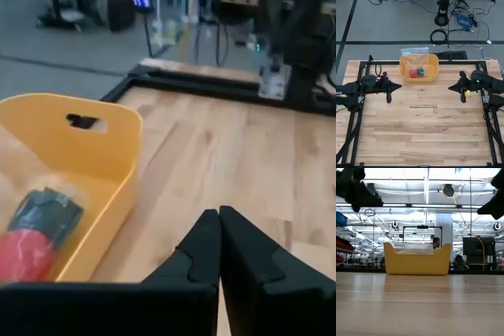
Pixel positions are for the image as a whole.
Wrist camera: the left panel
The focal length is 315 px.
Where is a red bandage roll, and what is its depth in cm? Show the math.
Position in the image: (16, 259)
Edge pixels: (5, 231), (53, 260)
Apparent size = √((53 − 5)² + (260 − 231)²) = 56 px
Physical size ≈ 5.5 cm
Depth = focal length × physical size ÷ apparent size = 315 × 5.5 ÷ 56 = 30.9 cm
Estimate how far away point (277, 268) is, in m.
0.064
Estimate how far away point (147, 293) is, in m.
0.035
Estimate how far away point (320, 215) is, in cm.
42.9
